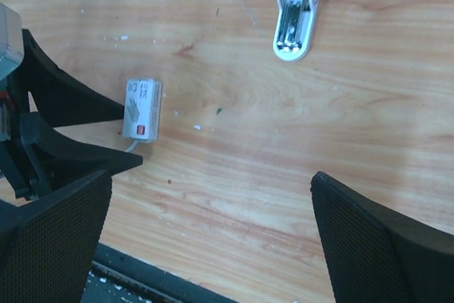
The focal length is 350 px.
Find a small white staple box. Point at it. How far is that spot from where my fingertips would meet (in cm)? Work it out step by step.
Where the fingertips would meet: pixel (210, 177), depth ≈ 14.9 cm
Small white staple box: pixel (143, 89), depth ≈ 32.0 cm
Ahead = object depth - fingertip depth = 32.0 - 14.9 = 17.1 cm
Right of the fingertips ≈ -6.9 cm
Down from the fingertips ≈ -5.9 cm
Total distance = √(ahead² + right² + down²) = √(17.1² + (-6.9)² + (-5.9)²) = 19.4 cm
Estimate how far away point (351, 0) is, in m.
0.256
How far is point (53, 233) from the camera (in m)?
0.099
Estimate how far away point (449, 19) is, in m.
0.229
